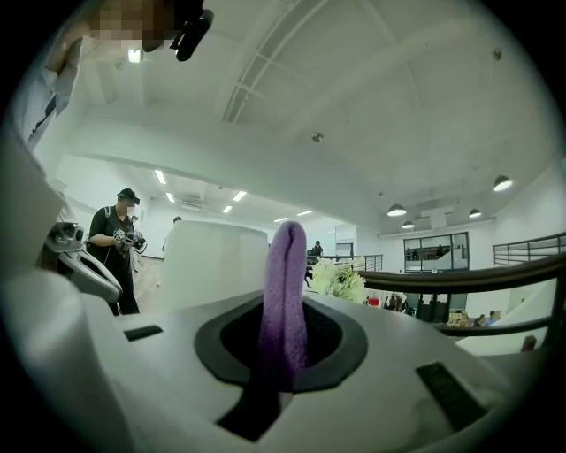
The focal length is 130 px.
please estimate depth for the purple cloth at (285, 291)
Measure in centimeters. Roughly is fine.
Looks like 8 cm.

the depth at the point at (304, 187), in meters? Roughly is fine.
Somewhere near 3.00 m.

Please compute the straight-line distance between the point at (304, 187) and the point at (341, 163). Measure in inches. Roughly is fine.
Straight line: 50 in.

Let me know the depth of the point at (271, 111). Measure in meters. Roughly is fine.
Maybe 2.04 m.

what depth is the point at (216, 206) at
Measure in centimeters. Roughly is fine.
I'd estimate 577 cm.

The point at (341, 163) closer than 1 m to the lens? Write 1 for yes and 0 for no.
0

